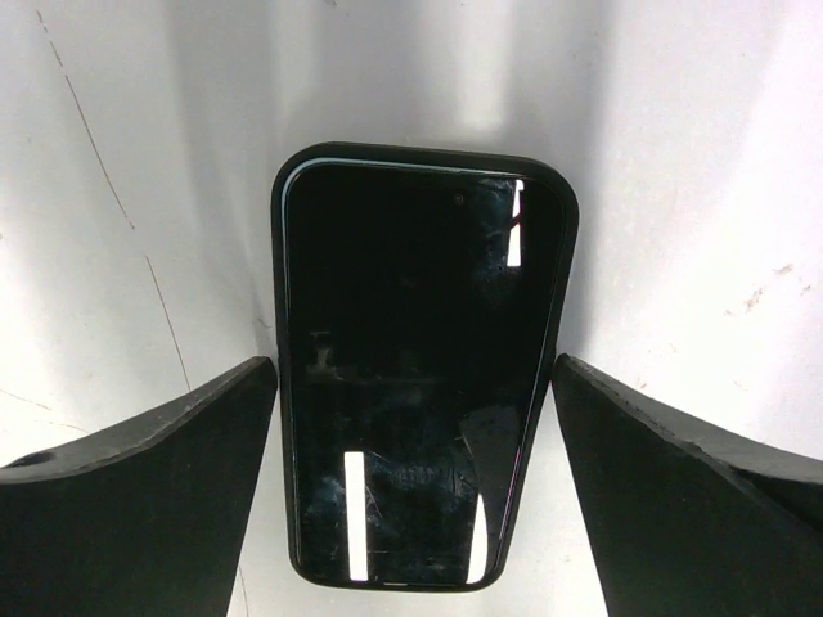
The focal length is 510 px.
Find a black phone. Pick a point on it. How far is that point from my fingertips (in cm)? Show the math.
Where the fingertips would meet: at (409, 363), depth ≈ 14.9 cm
Black phone: at (425, 257), depth ≈ 13.2 cm
Forward = object depth - fingertip depth = 13.2 - 14.9 = -1.7 cm
Right of the fingertips ≈ 0.4 cm
Down from the fingertips ≈ -2.9 cm
Straight-line distance = sqrt(forward^2 + right^2 + down^2) = sqrt((-1.7)^2 + 0.4^2 + (-2.9)^2) = 3.4 cm
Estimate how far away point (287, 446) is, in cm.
15.8
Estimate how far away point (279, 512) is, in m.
0.185
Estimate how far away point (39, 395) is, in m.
0.164
